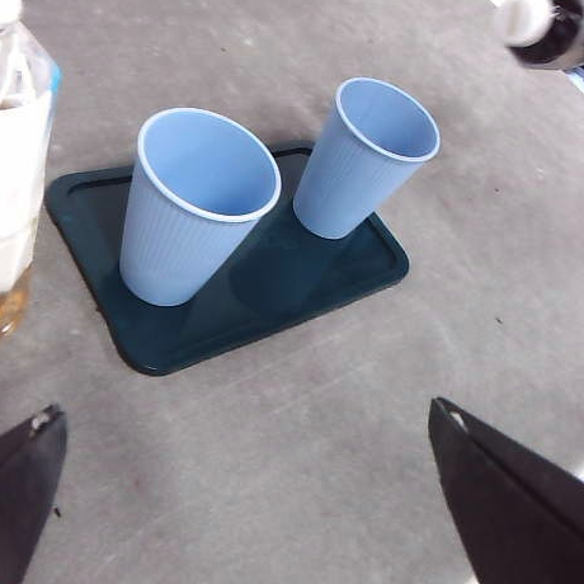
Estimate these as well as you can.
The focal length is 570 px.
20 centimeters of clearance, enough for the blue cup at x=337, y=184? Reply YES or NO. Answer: YES.
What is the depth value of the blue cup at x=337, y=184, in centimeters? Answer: Around 42.4 centimeters.
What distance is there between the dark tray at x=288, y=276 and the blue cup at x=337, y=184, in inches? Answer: Around 3.0 inches.
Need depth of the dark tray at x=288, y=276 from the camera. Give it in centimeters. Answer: Around 43.6 centimeters.
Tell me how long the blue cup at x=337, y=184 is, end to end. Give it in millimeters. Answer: Around 122 millimeters.
